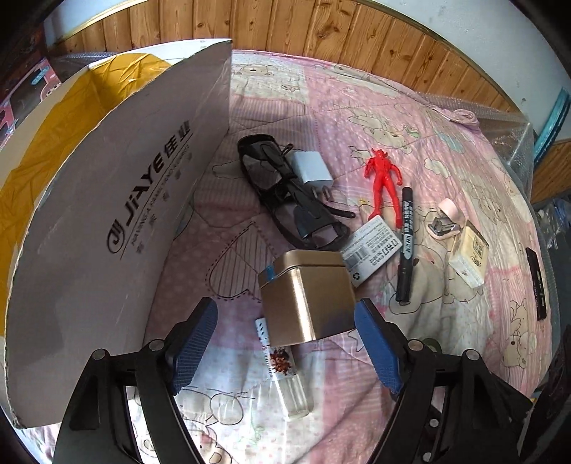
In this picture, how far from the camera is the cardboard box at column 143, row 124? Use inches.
Looks like 3.4 inches.
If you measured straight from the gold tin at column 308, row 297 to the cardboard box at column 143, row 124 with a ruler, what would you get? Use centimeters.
Somewhere around 13.3 centimeters.
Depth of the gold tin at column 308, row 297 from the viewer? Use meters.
Looks like 0.120 meters.
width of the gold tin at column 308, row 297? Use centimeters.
Maybe 6.0 centimeters.
